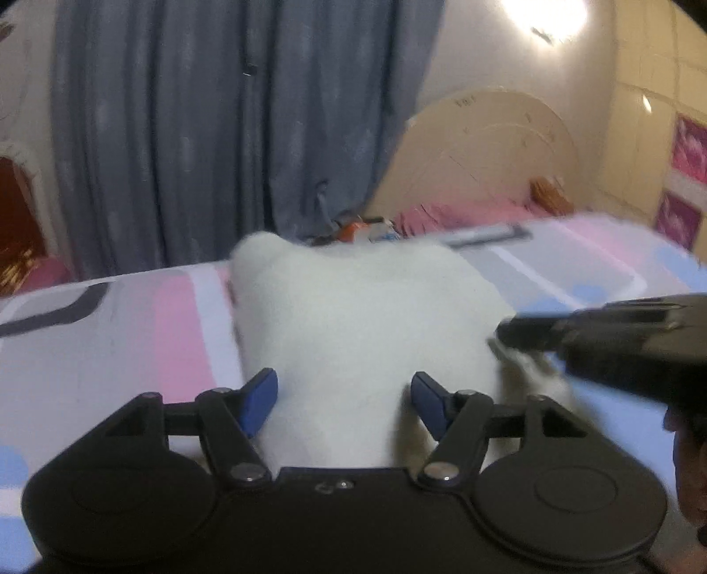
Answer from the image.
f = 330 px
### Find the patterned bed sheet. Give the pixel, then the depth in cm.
[111, 353], 19cm

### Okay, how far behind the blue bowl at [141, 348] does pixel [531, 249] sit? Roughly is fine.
There isn't a blue bowl in this view.

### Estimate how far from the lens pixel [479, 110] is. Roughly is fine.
Around 125cm

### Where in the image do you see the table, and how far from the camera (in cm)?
I can't tell, because I don't see any table.

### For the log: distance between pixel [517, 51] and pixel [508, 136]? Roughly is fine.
Around 49cm

